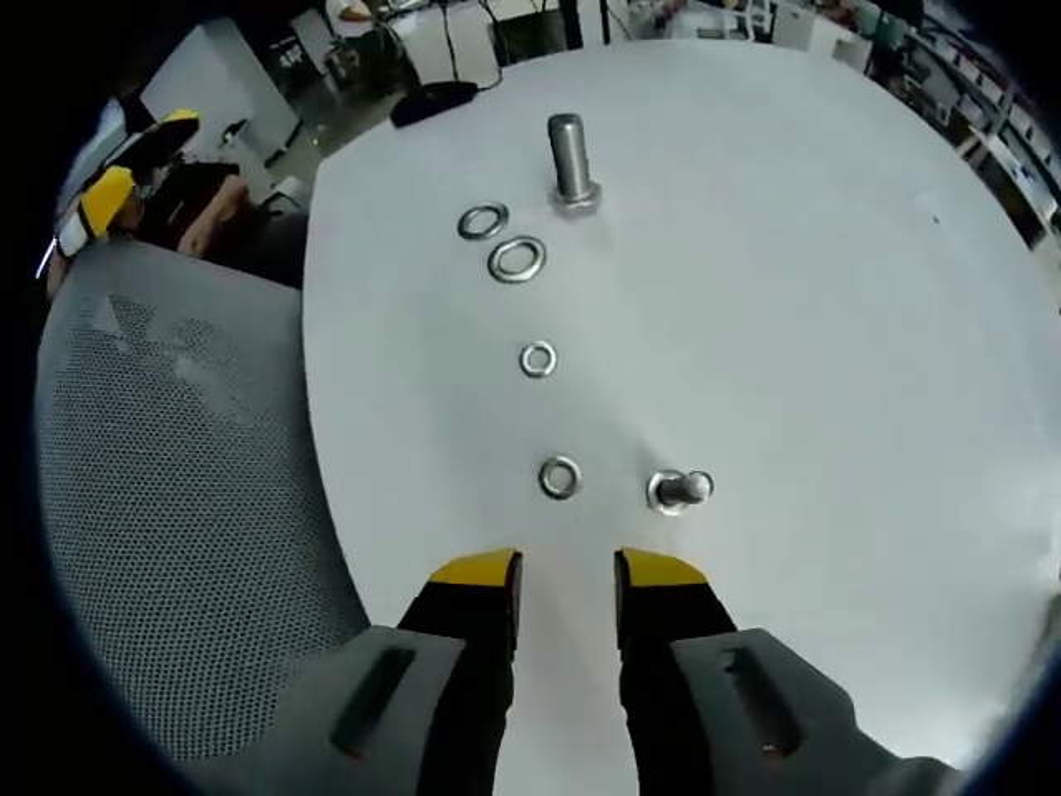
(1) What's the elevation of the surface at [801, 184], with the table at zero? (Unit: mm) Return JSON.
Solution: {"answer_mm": 0}
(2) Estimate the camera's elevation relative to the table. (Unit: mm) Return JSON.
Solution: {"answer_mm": 159}
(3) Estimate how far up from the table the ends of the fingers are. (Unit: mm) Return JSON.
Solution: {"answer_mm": 21}
